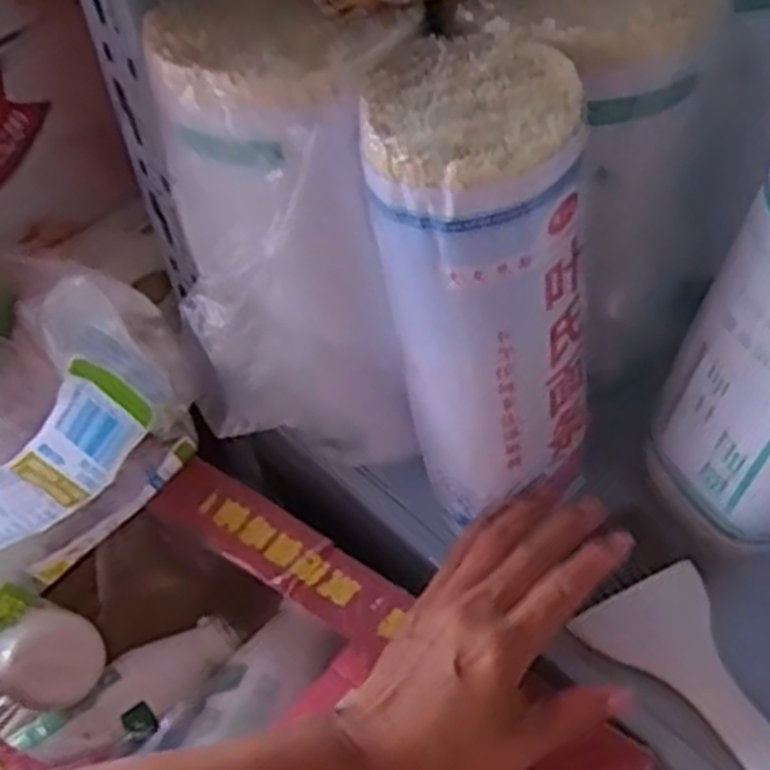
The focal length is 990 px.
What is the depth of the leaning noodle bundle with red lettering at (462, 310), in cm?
43.6
